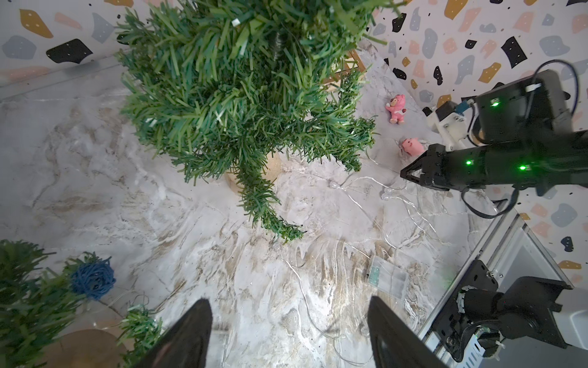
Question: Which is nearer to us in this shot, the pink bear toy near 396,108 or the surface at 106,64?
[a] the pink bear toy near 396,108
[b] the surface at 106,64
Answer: [b] the surface at 106,64

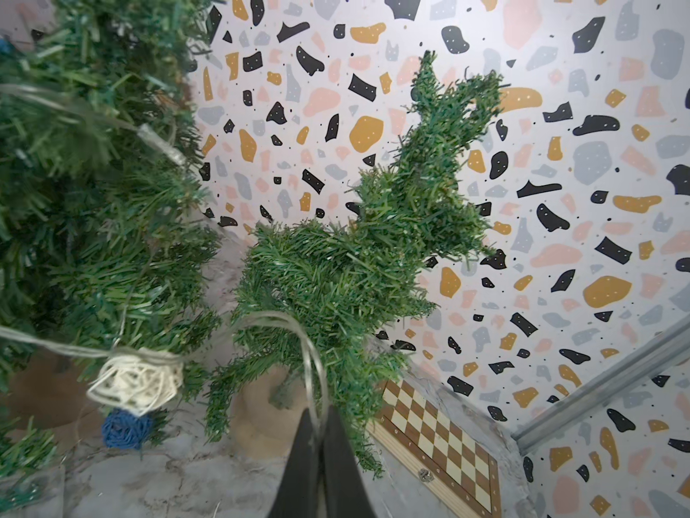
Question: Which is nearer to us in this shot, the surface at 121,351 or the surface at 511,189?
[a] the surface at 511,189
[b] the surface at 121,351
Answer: [b] the surface at 121,351

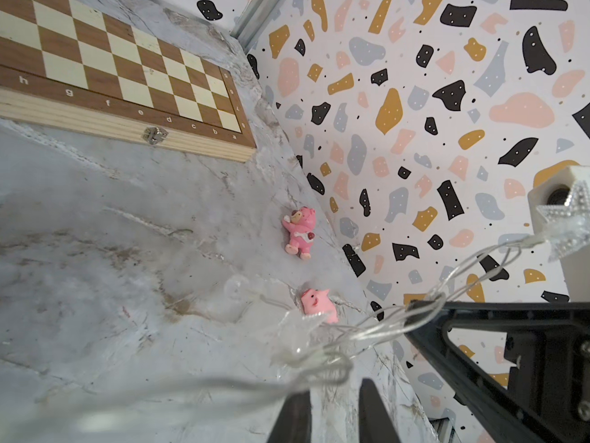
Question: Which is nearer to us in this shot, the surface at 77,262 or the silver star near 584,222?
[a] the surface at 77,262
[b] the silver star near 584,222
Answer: [b] the silver star near 584,222

